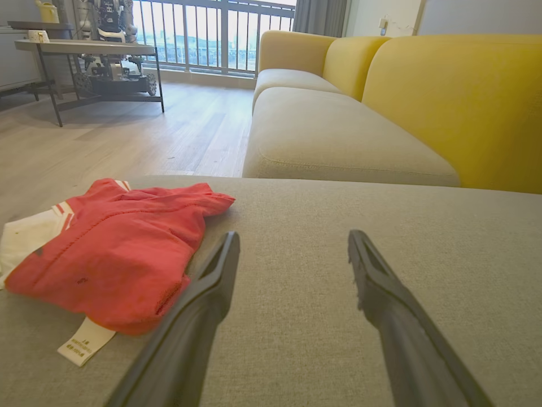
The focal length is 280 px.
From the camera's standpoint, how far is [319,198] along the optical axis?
0.407 meters

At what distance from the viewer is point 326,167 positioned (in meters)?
0.658

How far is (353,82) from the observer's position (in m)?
1.722

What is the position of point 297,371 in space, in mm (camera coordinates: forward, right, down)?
(190, 19, 120)

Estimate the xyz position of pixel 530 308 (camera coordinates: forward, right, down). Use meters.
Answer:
(0.235, 0.250, 0.101)

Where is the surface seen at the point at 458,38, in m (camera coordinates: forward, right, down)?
(0.865, 0.614, -0.544)

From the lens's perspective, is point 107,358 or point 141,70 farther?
point 141,70

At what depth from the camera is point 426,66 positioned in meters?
0.965

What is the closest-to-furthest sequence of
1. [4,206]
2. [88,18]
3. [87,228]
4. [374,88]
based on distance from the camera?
1. [87,228]
2. [4,206]
3. [374,88]
4. [88,18]

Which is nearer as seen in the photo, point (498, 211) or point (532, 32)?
point (498, 211)

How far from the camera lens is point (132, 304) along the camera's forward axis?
195 mm

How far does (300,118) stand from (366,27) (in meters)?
2.148

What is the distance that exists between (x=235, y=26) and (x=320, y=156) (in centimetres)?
351.4

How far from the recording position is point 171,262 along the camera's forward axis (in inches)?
8.60

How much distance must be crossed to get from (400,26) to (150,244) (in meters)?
2.210

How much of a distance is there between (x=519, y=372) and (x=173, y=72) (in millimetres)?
4139

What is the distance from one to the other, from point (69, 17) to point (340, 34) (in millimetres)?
2753

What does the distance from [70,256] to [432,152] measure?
872 millimetres

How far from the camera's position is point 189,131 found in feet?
6.172

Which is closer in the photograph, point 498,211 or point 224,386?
point 224,386

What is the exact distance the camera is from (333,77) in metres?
2.237

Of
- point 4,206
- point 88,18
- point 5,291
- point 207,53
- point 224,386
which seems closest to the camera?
point 224,386

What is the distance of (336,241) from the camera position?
1.020 ft
